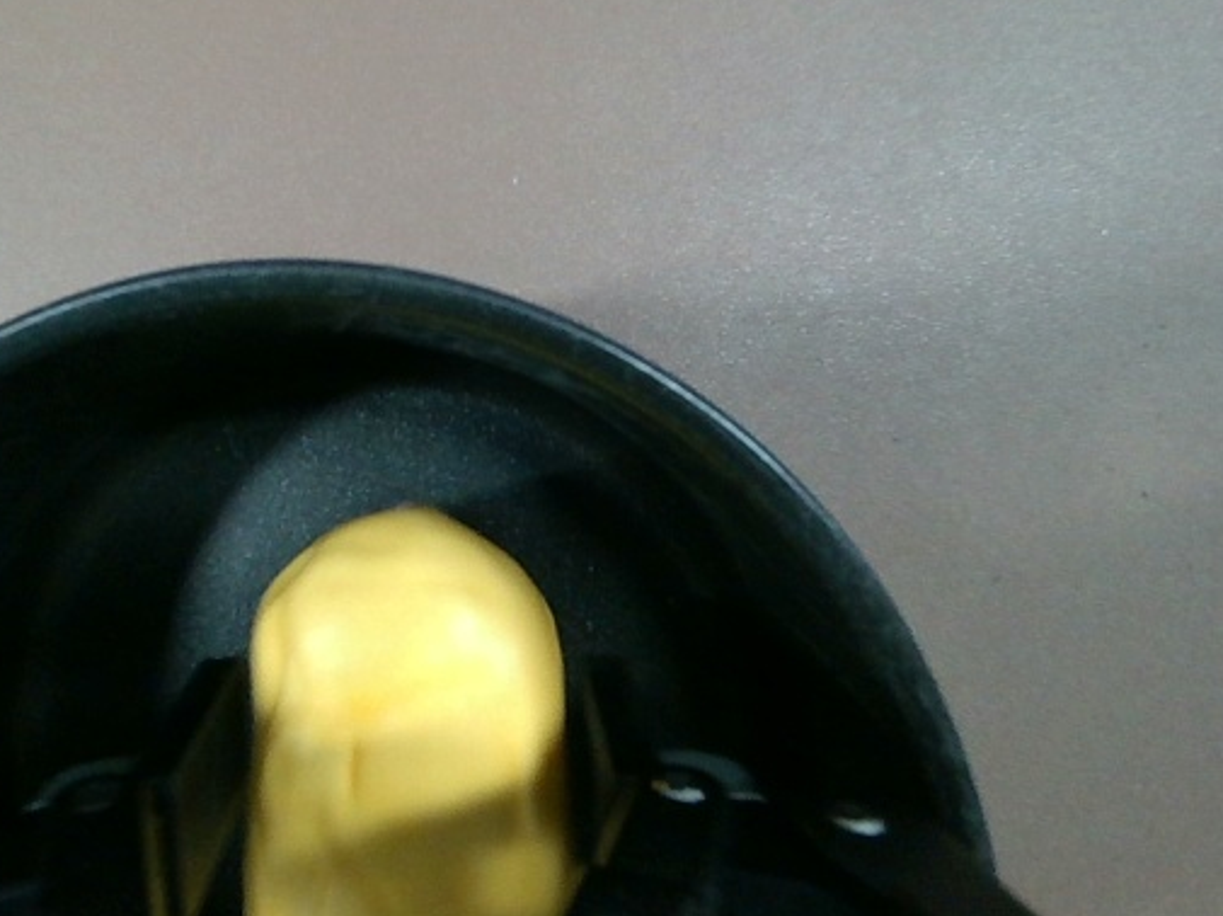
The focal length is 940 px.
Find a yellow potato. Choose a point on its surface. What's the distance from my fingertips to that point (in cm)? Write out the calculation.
Where the fingertips would meet: pixel (411, 699), depth ~ 16.4 cm
Yellow potato: pixel (410, 708), depth ~ 13.8 cm
Ahead = object depth - fingertip depth = 13.8 - 16.4 = -2.6 cm
Right of the fingertips ~ 0.2 cm
Down from the fingertips ~ -0.8 cm
Total distance = sqrt(ahead**2 + right**2 + down**2) = sqrt((-2.6)**2 + 0.2**2 + (-0.8)**2) = 2.7 cm
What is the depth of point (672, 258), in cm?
19.6
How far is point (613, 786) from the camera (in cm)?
11.8
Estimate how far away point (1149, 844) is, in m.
0.18
